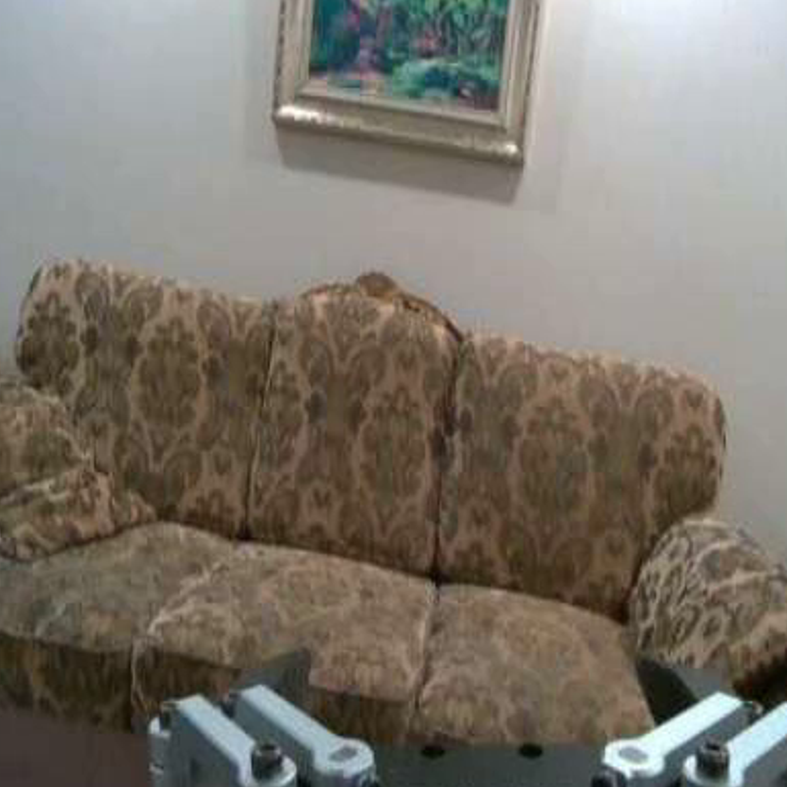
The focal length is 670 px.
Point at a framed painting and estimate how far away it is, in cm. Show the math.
Location: (405, 41)
Endpoints: (278, 37), (533, 56)
Span in pixels = sqrt((533 - 278)^2 + (56 - 37)^2) = 256 px
Real span: about 79.6 cm
Distance = focal length * real span / span in pixels = 670 * 79.6 / 256 = 208.3 cm
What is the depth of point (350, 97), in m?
2.097
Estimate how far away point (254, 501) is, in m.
1.891
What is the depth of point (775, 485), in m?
2.139
